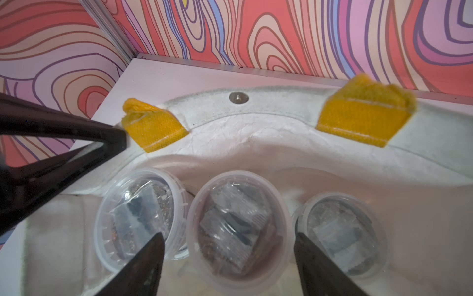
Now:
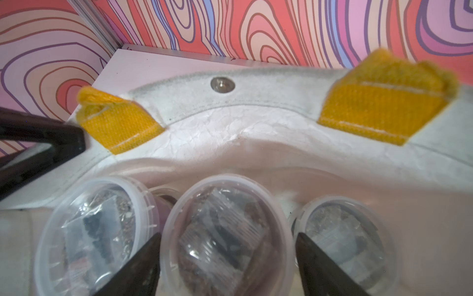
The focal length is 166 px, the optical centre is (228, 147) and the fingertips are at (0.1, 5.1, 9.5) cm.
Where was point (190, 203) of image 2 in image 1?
[207, 194]
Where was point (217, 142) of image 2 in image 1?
[230, 144]
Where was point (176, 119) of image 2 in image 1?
[198, 124]
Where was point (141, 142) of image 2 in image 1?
[169, 143]
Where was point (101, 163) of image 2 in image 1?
[136, 160]
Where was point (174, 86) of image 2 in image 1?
[200, 98]
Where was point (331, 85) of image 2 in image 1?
[324, 100]
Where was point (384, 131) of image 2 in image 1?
[369, 136]
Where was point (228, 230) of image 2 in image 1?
[239, 215]
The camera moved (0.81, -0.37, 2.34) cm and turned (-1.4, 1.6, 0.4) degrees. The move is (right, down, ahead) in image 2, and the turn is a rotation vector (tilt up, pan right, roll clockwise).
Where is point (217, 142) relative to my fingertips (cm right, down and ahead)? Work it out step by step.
Same point in image 1: (230, 144)
Lens distortion: small
Without the rotation = (230, 144) rotated by (1.4, -1.6, -0.4) degrees = (225, 140)
Parallax in x = 225 − 217 = 8 px, too small to triangulate
Depth by eye ≈ 13.7 cm
Right of the camera = (x − centre x) × depth ÷ focal length = (217 − 228) × 13.7 ÷ 166 = -0.9 cm
Down from the camera = (y − centre y) × depth ÷ focal length = (142 − 147) × 13.7 ÷ 166 = -0.4 cm
From the fingertips = (right, down, depth) − fingertips = (-0.9, -0.4, 13.7) − (0.1, 5.1, 9.5) = (-1.0, -5.5, 4.2) cm
Is that point where the fingertips would close? no
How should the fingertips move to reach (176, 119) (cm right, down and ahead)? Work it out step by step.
Same point in image 1: (198, 124)
Lens distortion: small
Without the rotation = (198, 124) rotated by (1.4, -1.6, -0.4) degrees = (193, 120)
Parallax in x = 193 − 176 = 17 px
Pixels from centre = 193 − 228 = -35 px
Depth = (focal length × move right − pixels from centre × move ahead) ÷ parallax = (166 × 0.81 − (-35) × 2.34) ÷ 17 = (134.46 − (-81.9)) ÷ 17 = 216.36 ÷ 17 = 12.7 cm
Right of the camera = (x − centre x) × depth ÷ focal length = (176 − 228) × 12.7 ÷ 166 = -4.0 cm
Down from the camera = (y − centre y) × depth ÷ focal length = (119 − 147) × 12.7 ÷ 166 = -2.1 cm
From the fingertips = (right, down, depth) − fingertips = (-4.0, -2.1, 12.7) − (0.1, 5.1, 9.5) = (-4.1, -7.2, 3.2) cm
Is that point where the fingertips would close? no
